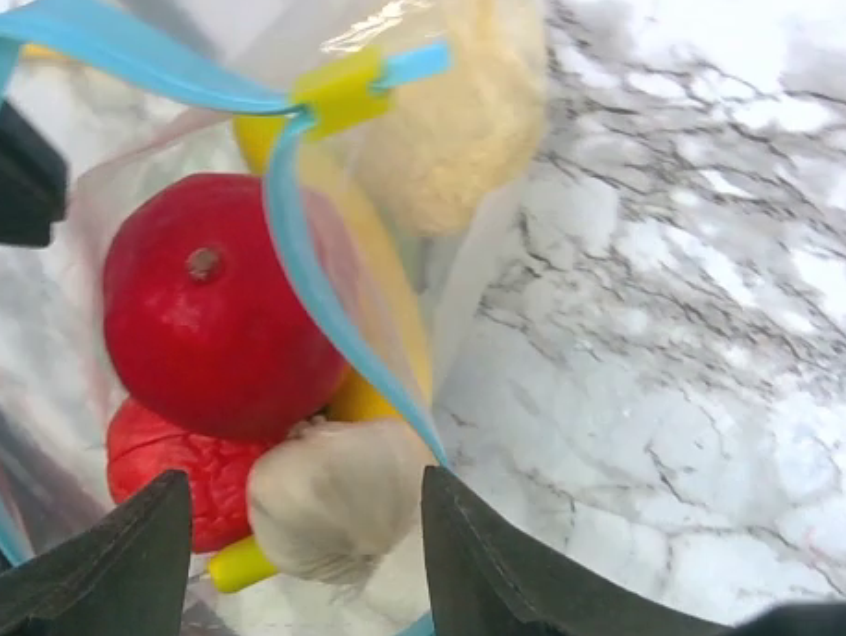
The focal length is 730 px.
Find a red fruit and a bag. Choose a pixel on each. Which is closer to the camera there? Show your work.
Red fruit: pixel (215, 346), depth ≈ 17.1 cm
Bag: pixel (157, 78), depth ≈ 11.1 cm
Compare the depths: 11.1 < 17.1
Closer: bag
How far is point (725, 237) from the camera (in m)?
0.287
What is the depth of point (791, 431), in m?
0.282
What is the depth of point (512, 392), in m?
0.318
